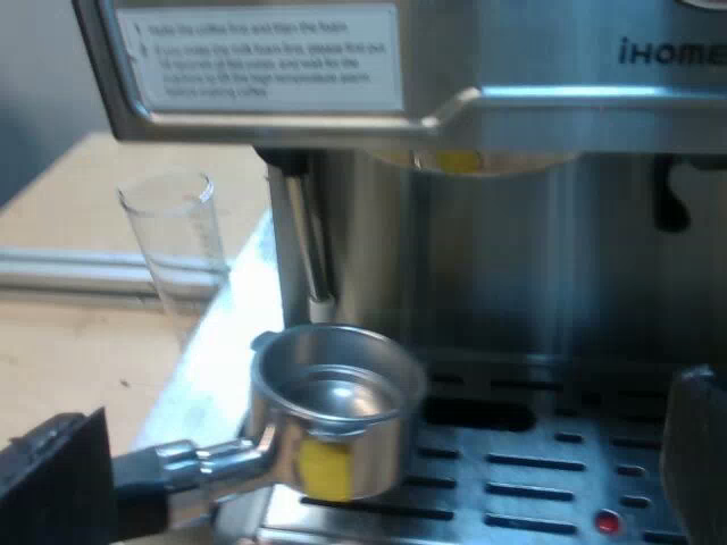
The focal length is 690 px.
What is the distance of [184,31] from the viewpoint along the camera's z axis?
0.566 feet

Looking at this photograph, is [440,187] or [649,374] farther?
[649,374]

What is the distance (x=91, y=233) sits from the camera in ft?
1.96

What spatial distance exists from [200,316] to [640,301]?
261 millimetres

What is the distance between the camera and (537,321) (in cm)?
34.5

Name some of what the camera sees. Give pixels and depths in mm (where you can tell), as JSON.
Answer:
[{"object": "drip grate", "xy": [545, 466], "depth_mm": 307}, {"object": "measuring glass", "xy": [177, 233]}, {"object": "holder", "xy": [329, 410]}, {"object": "steam wand", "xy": [310, 251], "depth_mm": 334}]

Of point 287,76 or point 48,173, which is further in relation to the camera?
point 48,173

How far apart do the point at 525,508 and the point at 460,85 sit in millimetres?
189

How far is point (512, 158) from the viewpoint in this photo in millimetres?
201

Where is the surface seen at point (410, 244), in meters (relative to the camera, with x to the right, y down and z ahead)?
(0.017, -0.020, 0.330)

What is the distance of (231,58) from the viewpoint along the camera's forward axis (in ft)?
0.57

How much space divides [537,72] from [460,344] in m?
0.21

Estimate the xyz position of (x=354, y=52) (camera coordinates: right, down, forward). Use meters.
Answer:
(-0.005, -0.057, 0.169)

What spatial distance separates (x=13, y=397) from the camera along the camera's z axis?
17.53 inches

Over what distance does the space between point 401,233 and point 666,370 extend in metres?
0.15

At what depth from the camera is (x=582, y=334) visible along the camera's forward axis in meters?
0.34

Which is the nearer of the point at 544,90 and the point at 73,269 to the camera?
the point at 544,90

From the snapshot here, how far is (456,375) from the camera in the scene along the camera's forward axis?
0.35m
